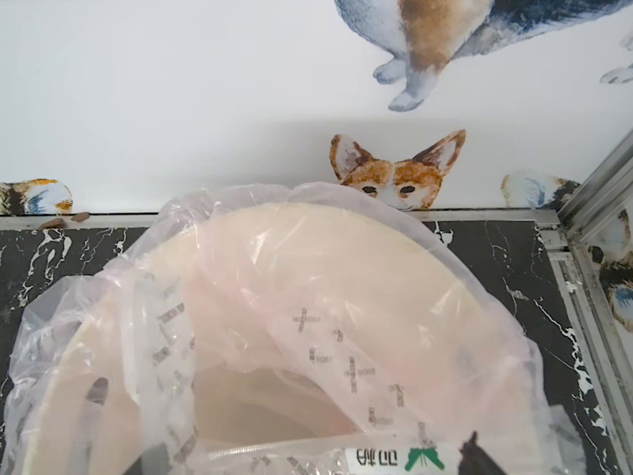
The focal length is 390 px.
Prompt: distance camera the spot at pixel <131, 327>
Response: approx. 16.8 cm

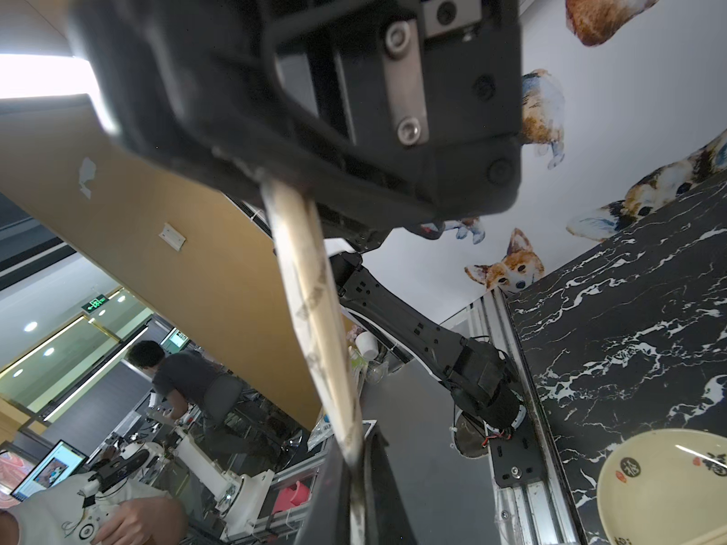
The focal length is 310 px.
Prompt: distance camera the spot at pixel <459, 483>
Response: approx. 47.9 cm

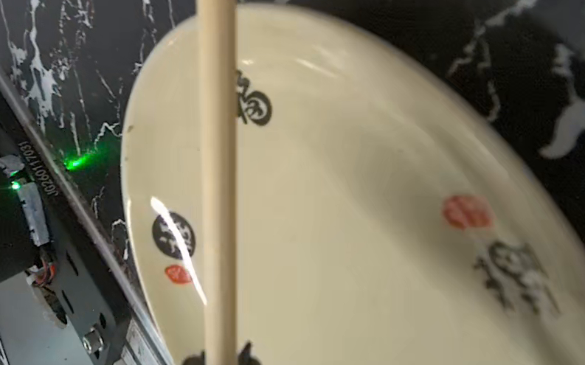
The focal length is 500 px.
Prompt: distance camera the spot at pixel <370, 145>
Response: approx. 11.0 cm

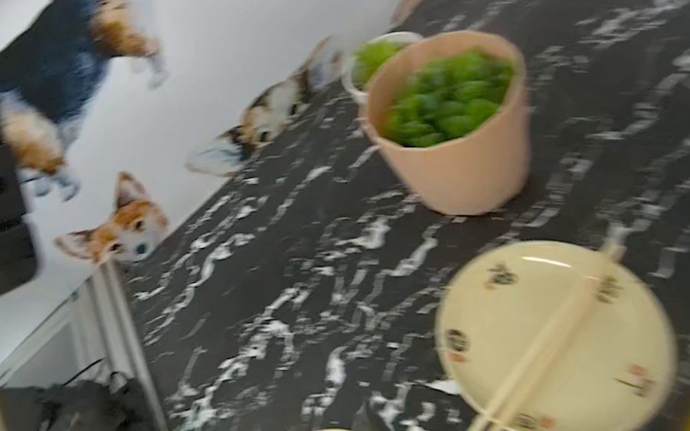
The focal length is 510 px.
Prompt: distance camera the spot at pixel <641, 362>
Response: approx. 42.9 cm

